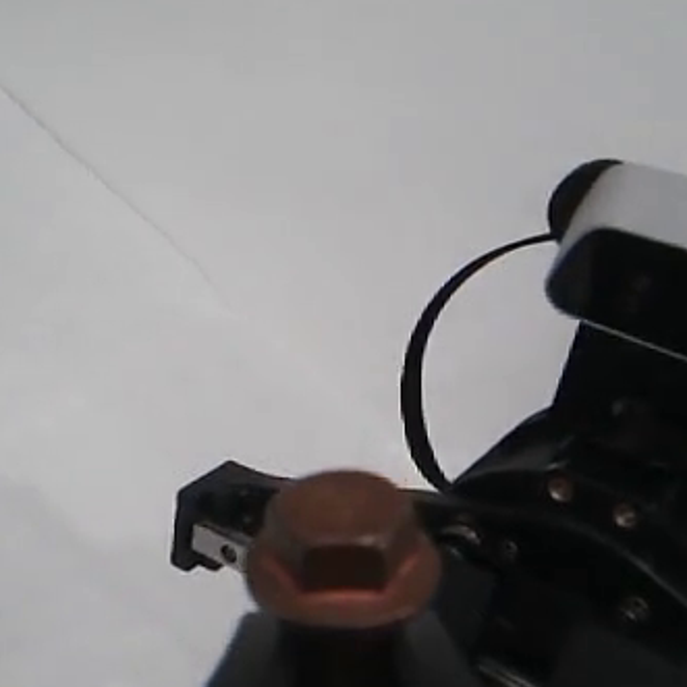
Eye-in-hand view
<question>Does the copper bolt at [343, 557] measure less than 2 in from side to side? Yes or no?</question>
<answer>yes</answer>
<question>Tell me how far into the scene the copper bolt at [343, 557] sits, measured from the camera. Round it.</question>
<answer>4 in</answer>
